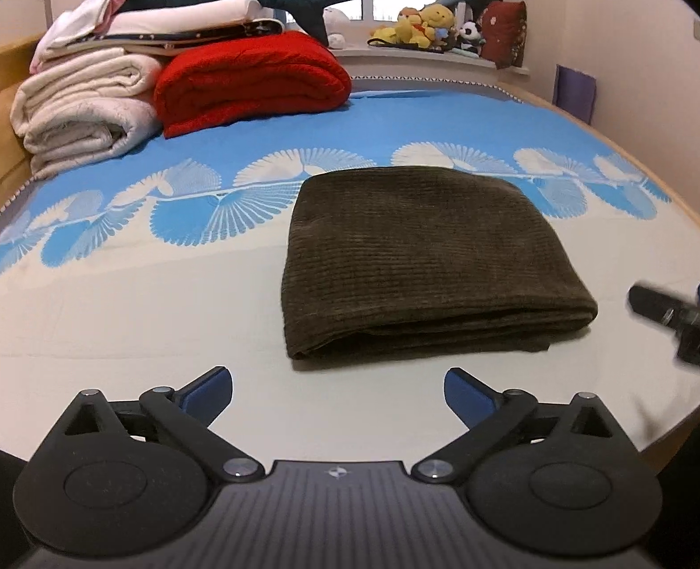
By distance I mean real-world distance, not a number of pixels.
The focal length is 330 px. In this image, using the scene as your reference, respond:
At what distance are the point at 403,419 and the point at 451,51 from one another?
180.0 centimetres

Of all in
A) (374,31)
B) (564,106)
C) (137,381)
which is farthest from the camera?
(374,31)

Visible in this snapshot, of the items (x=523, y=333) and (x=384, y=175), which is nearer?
(x=523, y=333)

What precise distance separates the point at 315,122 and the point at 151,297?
0.68m

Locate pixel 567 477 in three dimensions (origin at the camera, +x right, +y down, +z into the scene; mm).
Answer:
(45, 39, 49)

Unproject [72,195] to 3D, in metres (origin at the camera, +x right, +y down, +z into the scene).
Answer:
(-0.772, -0.259, 0.663)

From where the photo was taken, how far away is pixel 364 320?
30.4cm

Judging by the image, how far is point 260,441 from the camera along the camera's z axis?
26.6 cm

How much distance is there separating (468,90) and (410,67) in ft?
0.99

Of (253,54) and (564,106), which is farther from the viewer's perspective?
(564,106)

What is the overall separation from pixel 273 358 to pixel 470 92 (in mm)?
1396

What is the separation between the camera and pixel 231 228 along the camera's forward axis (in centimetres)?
49.3

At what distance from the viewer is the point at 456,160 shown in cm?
66.3

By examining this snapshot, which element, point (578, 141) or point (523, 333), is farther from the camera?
point (578, 141)

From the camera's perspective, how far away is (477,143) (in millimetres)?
747

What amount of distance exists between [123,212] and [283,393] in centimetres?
53.8

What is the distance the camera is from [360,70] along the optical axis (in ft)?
4.26

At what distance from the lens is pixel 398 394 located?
300 millimetres

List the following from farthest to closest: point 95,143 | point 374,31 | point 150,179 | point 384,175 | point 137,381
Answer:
point 374,31, point 95,143, point 150,179, point 384,175, point 137,381

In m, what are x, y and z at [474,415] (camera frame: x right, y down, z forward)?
(0.045, 0.047, 0.107)

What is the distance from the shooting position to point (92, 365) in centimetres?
31.0

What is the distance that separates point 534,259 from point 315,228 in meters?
0.27

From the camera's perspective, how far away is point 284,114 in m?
0.92
